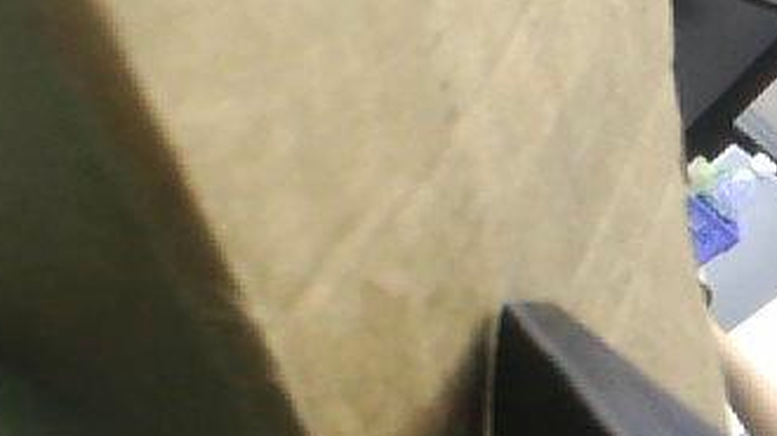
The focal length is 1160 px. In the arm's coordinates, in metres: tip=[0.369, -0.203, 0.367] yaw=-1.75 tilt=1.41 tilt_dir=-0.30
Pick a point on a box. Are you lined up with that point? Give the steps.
Box: at (253, 55)
Spot straight below the gripper: (234, 396)
Error right in the image ~ -0.026 m
Error up in the image ~ -0.009 m, ignoring height (the point only appears above the landing spot because of the viewpoint)
Image right, in the arm's axes = (cos(yaw), sin(yaw)) = (cos(-1.75), sin(-1.75)) = (-0.178, -0.984)
Image up, in the arm's axes = (-sin(yaw), cos(yaw)) = (0.984, -0.178)
Move = error right * image right + error up * image up = -0.026 * (-0.178, -0.984) + (-0.009) * (0.984, -0.178) = (-0.004, 0.027) m
New position = tip + move = (0.369, -0.203) + (-0.004, 0.027) = (0.365, -0.176) m
Length of the move = sqrt((-0.004)**2 + 0.027**2) = 0.027 m
Lined up (within 0.02 m)? 0.027 >= 0.02, so no
